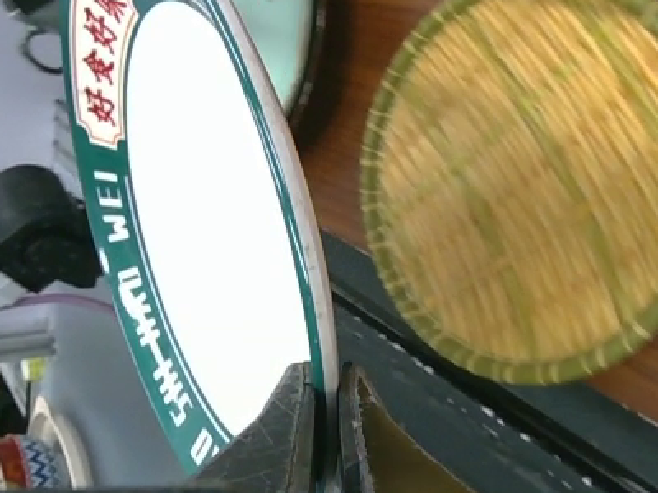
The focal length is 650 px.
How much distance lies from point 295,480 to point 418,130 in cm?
27.2

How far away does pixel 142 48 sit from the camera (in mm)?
214

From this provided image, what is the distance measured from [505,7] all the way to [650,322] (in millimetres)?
146

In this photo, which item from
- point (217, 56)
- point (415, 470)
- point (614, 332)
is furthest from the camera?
point (614, 332)

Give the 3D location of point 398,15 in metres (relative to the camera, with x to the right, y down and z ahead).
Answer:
(0.038, -0.124, 0.356)

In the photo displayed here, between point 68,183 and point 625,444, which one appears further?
point 68,183

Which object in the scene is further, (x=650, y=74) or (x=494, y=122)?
(x=494, y=122)

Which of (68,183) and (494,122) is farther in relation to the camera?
(68,183)

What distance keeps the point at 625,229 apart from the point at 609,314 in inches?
1.35

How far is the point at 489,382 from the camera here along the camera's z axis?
1.060 feet

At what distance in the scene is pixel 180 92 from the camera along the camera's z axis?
0.206 meters

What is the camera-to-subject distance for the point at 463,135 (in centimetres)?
31.4

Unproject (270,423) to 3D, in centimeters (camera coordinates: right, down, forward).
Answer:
(-0.9, 2.7, 9.7)

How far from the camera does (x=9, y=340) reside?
816mm

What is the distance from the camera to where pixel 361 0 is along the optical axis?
37.7cm

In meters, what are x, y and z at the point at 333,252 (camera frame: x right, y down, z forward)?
(0.003, 0.004, 0.412)

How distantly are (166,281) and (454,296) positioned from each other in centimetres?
13.9

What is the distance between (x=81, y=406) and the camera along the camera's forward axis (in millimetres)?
787

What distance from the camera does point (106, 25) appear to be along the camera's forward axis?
222 mm

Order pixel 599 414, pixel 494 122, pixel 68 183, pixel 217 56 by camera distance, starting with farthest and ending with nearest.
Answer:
1. pixel 68 183
2. pixel 494 122
3. pixel 599 414
4. pixel 217 56

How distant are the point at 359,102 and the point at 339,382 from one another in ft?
0.937

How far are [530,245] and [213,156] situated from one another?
0.513ft

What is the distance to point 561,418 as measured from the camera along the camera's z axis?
0.961 ft
